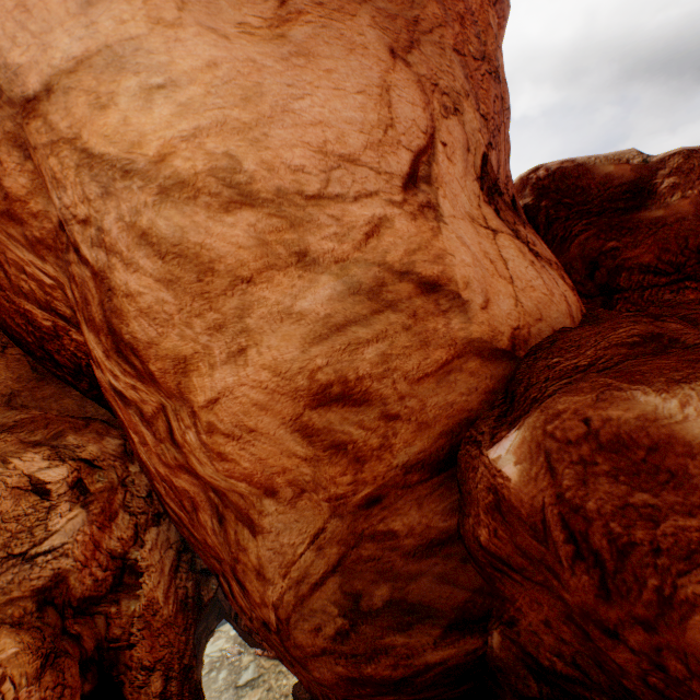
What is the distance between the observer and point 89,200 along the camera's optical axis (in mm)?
6402

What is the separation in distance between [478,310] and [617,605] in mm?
5223

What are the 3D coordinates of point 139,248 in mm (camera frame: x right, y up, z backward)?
(-3708, 1782, -6164)

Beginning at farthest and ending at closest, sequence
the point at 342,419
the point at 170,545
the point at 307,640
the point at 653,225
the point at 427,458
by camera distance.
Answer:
the point at 653,225
the point at 170,545
the point at 307,640
the point at 427,458
the point at 342,419

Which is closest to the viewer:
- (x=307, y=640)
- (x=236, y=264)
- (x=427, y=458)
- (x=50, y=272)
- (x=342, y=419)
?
(x=236, y=264)

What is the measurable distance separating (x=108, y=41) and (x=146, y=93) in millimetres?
1300

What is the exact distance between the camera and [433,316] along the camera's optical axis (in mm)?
7008

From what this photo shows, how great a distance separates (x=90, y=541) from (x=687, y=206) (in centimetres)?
2671

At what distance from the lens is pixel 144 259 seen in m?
6.20

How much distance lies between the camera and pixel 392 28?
8461mm

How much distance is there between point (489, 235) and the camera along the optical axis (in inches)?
336

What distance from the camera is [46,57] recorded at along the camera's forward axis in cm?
625

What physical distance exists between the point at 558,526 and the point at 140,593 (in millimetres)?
11819

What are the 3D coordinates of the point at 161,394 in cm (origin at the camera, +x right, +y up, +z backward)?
(-407, -96, -755)

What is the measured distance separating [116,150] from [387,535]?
895 cm

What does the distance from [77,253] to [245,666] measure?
3519cm

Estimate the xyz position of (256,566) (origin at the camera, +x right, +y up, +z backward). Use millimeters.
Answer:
(-2122, -4901, -7941)

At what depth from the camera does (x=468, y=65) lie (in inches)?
385

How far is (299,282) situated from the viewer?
6.50 m

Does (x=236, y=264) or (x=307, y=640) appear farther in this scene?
(x=307, y=640)

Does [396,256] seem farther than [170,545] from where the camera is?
No

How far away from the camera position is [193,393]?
673 cm
